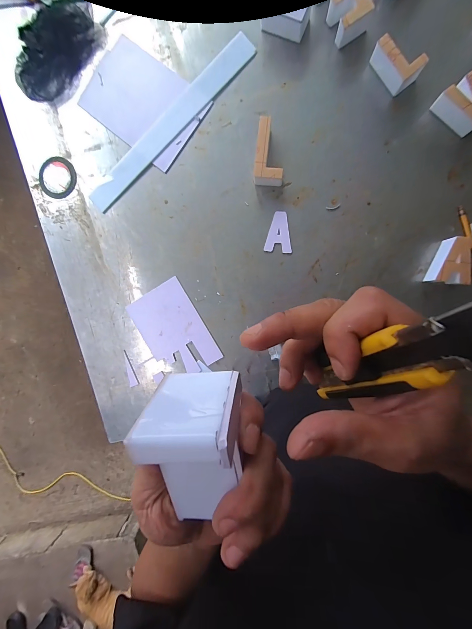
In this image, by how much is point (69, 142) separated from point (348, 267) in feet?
2.232

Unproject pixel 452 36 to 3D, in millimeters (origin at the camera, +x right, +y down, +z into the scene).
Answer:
(393, -505, 489)

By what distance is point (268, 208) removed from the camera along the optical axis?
0.563 metres

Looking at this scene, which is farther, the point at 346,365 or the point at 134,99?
the point at 134,99

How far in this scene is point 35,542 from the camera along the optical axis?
1.576 meters

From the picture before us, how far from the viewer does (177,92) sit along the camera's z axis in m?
0.568

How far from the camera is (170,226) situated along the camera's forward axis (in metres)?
0.590

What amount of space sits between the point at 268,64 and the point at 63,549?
2326 mm

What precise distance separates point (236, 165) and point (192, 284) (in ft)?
0.884

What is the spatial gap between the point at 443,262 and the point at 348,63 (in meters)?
0.437

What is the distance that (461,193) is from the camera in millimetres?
516

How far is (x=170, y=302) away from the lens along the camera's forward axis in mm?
600

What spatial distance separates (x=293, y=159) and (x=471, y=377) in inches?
56.44

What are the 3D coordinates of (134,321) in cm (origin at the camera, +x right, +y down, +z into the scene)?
(-23.4, 1.6, 61.8)

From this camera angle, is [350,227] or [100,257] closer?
[350,227]

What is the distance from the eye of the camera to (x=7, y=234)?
59.53 inches

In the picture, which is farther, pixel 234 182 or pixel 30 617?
pixel 30 617

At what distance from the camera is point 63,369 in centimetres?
156.8

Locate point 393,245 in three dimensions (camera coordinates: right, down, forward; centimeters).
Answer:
(31.9, -13.9, 53.7)

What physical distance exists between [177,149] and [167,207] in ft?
0.398

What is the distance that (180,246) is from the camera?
1.940 feet

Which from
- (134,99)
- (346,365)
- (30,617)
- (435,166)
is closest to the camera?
(346,365)

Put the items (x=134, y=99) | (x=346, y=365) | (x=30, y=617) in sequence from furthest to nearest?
(x=30, y=617) > (x=134, y=99) > (x=346, y=365)
